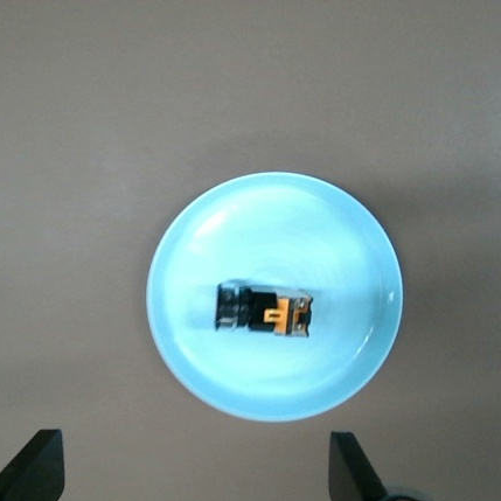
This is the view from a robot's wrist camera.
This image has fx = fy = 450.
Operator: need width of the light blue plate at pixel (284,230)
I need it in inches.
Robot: 7.3
